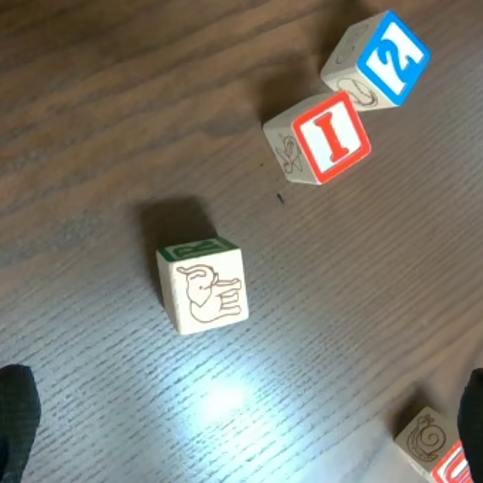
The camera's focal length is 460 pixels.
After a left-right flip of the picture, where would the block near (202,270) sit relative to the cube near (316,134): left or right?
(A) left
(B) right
(B)
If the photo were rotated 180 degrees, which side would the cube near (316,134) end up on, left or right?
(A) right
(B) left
(B)
